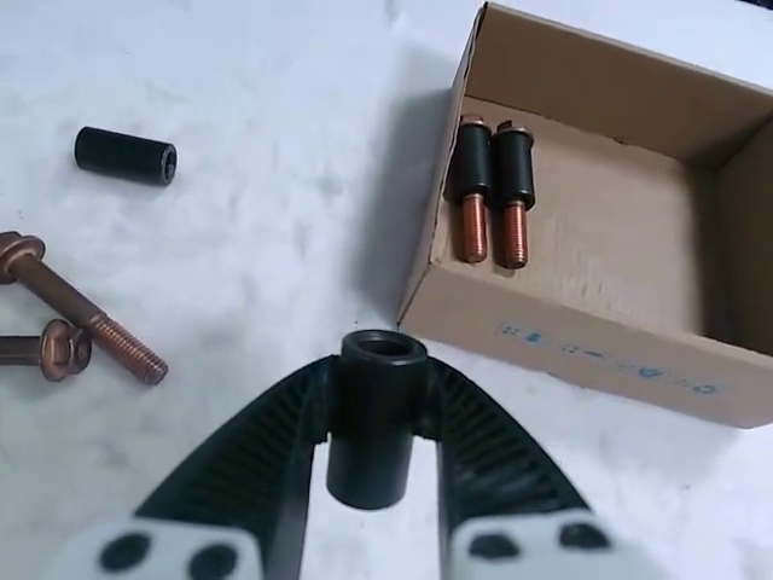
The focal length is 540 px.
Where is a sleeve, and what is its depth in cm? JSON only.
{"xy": [371, 440], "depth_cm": 12.1}
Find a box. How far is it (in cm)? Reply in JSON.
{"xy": [568, 346], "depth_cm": 19.5}
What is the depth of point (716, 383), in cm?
19.7
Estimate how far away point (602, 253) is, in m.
0.248
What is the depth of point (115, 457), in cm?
17.2
